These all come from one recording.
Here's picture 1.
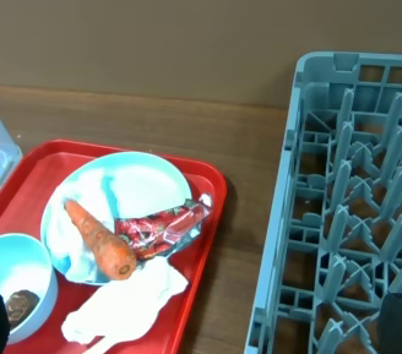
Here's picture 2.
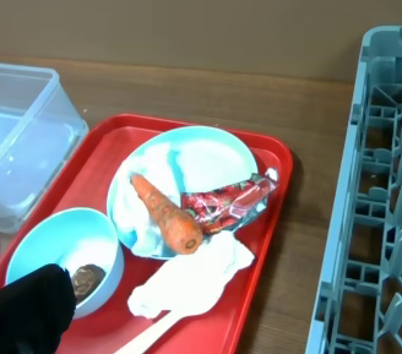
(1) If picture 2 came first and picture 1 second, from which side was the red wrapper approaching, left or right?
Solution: right
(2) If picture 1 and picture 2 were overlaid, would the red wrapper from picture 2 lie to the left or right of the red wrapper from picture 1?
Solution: right
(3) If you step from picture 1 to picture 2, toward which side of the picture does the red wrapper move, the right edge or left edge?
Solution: right edge
